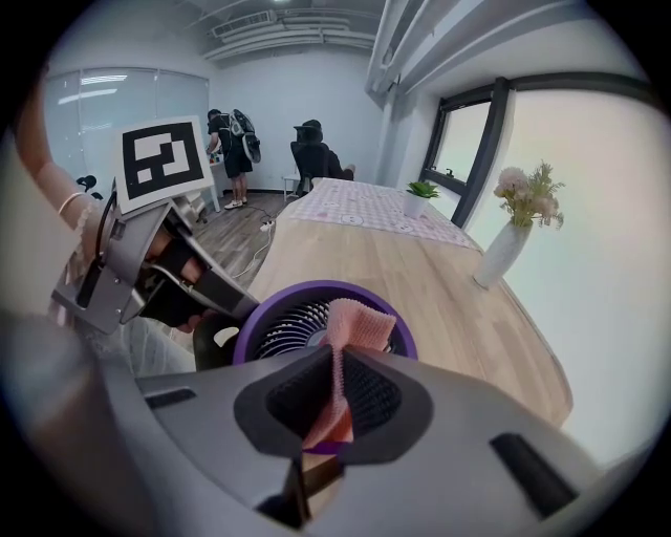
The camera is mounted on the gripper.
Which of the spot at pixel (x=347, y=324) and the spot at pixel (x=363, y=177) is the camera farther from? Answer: The spot at pixel (x=363, y=177).
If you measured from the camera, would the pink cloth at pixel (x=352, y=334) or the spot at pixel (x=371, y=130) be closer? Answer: The pink cloth at pixel (x=352, y=334).
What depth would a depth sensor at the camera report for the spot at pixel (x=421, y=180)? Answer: About 1.68 m.
